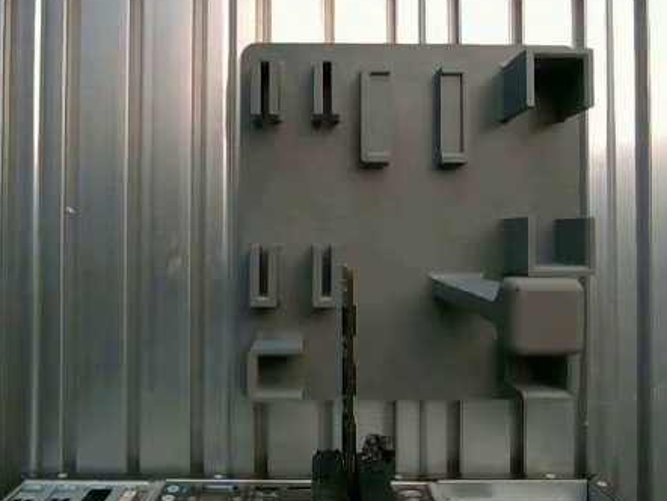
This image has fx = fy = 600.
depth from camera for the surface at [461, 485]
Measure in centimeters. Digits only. 37
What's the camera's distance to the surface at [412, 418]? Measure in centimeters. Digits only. 37
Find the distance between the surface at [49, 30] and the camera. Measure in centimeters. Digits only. 36
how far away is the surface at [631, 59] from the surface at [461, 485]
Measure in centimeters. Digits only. 28
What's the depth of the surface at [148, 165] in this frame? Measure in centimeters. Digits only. 36
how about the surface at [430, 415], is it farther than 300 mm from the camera Yep
